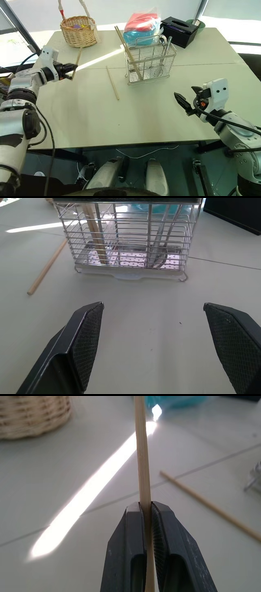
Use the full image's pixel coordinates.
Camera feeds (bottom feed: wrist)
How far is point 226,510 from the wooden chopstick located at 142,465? roughly 0.15 m
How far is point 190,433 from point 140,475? roughly 0.25 m
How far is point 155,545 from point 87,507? roughly 0.13 m
